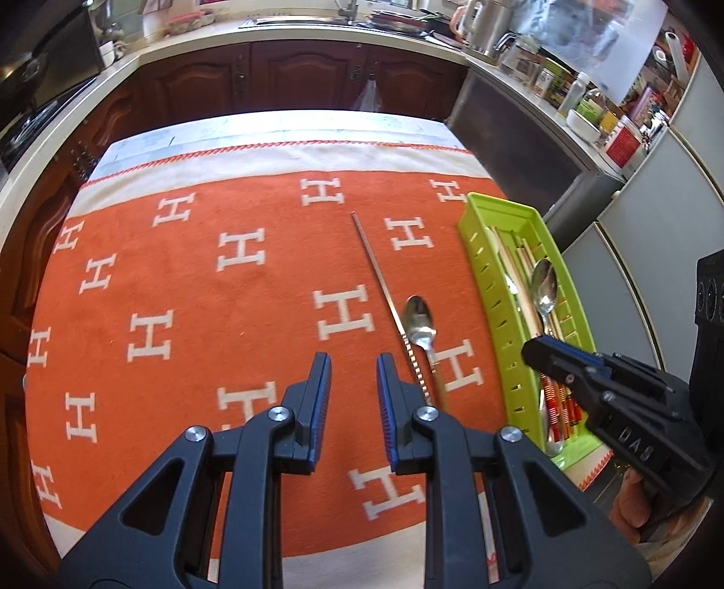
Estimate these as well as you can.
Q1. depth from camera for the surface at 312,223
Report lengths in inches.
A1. Around 11 in.

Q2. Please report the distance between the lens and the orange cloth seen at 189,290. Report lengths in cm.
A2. Around 22 cm.

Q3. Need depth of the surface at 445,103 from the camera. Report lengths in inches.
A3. Around 35 in.

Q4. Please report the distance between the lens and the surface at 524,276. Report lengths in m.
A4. Around 0.30 m.

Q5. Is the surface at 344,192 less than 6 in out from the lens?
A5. Nope.

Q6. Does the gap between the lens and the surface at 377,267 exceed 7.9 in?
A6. Yep.

